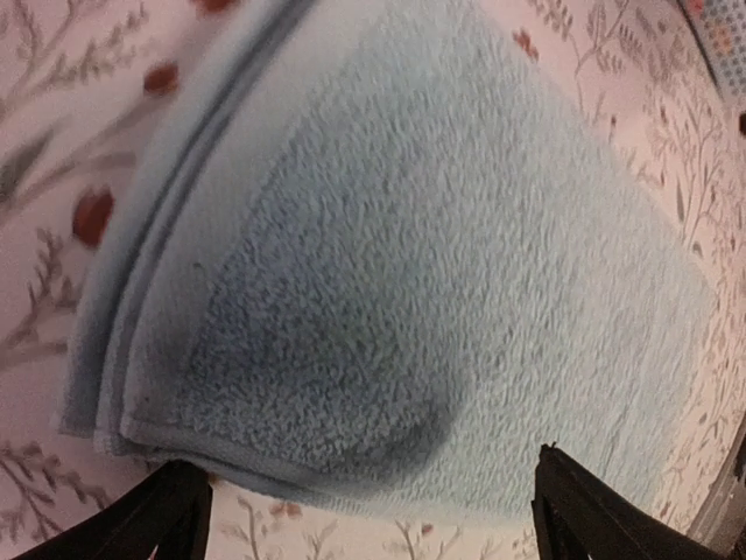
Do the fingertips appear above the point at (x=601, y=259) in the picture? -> No.
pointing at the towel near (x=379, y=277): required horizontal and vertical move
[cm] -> 0.2 centimeters right and 3.6 centimeters up should do it.
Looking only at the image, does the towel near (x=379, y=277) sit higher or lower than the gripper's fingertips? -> In the image, the towel near (x=379, y=277) appears higher than the gripper's fingertips.
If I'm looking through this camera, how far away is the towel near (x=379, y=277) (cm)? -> Maybe 11.7 centimeters.
